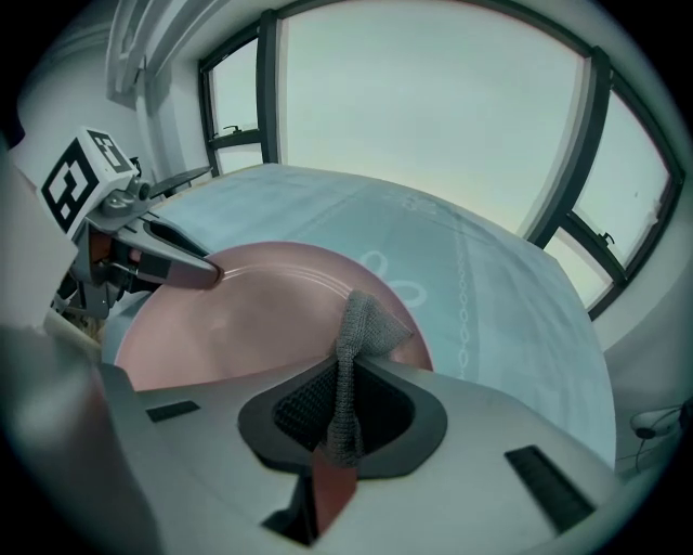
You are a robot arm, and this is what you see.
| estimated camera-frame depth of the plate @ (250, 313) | 14.3 centimeters |
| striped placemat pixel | No striped placemat in view |
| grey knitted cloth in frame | Yes |
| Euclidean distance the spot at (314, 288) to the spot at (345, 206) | 24.3 centimeters |
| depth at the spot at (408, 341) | 12.3 centimeters |
